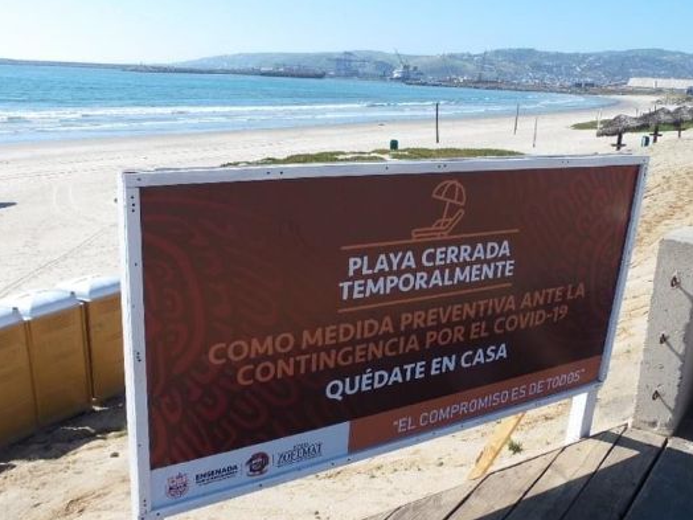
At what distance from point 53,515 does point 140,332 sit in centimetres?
320

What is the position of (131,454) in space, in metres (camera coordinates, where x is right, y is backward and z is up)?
(-0.68, -2.28, -0.61)

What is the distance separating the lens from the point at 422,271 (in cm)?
266

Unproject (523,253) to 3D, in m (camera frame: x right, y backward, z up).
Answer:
(0.71, -2.93, 0.03)

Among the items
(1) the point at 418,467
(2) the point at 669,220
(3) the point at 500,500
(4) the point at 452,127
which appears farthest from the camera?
(4) the point at 452,127

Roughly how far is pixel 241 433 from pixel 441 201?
3.52 ft

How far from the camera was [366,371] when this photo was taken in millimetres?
2686

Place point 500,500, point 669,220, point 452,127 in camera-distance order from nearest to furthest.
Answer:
1. point 500,500
2. point 669,220
3. point 452,127

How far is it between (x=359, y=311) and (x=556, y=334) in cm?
112

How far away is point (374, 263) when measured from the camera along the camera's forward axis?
2.53 metres

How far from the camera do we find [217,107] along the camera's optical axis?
7436 centimetres

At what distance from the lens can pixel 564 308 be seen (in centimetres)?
319

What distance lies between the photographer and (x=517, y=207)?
9.36ft

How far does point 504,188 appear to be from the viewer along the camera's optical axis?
9.17ft

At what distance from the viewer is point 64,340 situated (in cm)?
638

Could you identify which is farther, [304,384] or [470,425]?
[470,425]

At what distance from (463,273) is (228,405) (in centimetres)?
103

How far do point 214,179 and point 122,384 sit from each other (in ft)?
17.9

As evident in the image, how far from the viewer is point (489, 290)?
2897 millimetres

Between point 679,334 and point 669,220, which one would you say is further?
point 669,220

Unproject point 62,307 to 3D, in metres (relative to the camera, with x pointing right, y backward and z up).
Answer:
(-2.45, -6.26, -0.41)

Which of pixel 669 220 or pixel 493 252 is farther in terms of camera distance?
pixel 669 220

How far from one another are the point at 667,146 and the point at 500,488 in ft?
99.9
